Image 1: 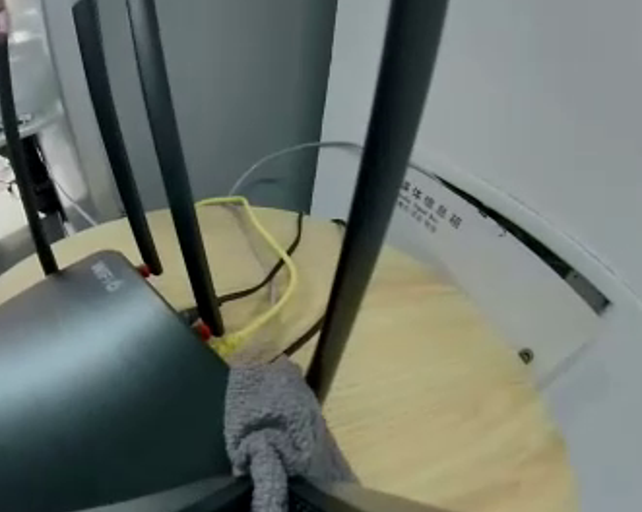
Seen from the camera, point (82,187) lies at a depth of 333 millimeters.
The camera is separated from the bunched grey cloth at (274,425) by 97 millimeters.
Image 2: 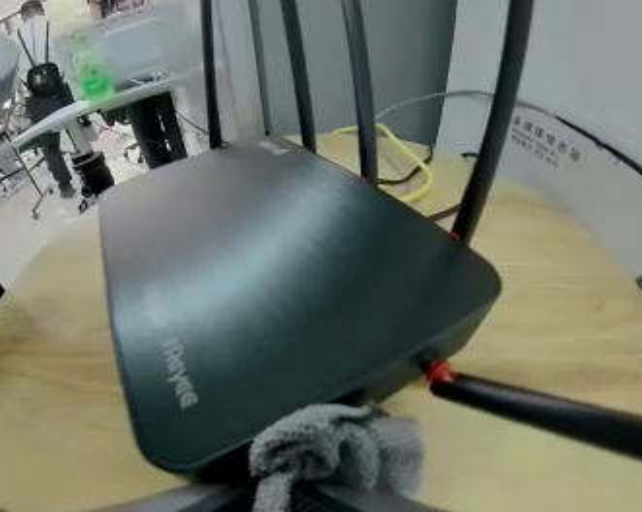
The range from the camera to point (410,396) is 132 millimeters.
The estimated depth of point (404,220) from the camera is 171 millimeters.
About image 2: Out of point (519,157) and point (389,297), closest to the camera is point (389,297).
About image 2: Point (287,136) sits 429 millimeters from the camera.
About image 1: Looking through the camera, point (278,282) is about 265 millimeters away.
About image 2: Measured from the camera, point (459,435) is 117 millimeters away.
